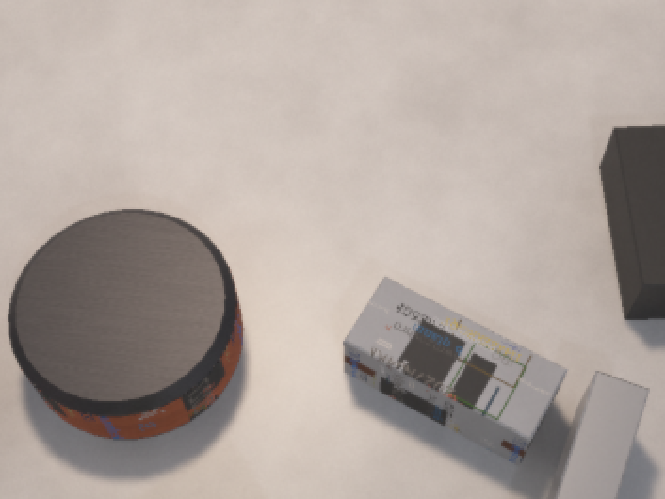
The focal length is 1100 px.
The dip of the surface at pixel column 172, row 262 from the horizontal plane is 0 deg.
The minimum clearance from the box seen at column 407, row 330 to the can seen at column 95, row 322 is 4.1 cm.
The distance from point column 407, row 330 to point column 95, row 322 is 11.4 cm.
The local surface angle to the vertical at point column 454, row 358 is 90 deg.
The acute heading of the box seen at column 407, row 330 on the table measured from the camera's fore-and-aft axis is 57 deg.
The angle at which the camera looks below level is 62 deg.
